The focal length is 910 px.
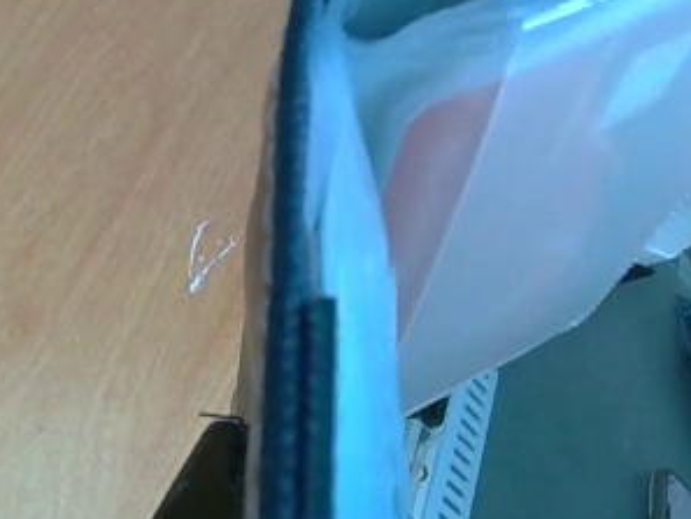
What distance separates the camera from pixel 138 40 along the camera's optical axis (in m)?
0.483

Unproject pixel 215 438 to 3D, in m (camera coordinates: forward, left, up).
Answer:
(0.087, 0.012, -0.017)

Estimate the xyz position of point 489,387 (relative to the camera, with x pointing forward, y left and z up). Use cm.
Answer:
(63.9, -9.6, -8.4)

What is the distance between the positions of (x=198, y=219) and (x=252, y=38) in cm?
13.6

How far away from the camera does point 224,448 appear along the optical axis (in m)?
0.085

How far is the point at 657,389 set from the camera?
81.7 centimetres

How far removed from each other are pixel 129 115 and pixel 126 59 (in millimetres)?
33

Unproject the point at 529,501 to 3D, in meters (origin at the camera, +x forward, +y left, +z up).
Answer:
(0.640, -0.121, -0.159)

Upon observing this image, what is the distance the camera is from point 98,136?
0.449m

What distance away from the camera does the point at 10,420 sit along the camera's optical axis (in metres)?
0.383

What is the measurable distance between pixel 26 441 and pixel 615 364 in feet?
1.729

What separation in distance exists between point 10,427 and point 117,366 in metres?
0.061

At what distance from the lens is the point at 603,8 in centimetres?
6.6

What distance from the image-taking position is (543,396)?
0.685 m

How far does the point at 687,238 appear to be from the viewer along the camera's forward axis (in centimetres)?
48.5

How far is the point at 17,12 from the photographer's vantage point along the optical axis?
1.406 feet
